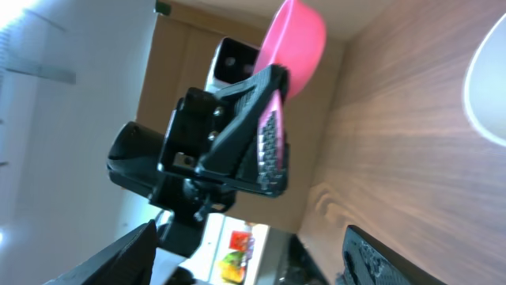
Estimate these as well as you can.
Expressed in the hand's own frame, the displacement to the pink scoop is 1 in to the right, 2 in up and 4 in forward.
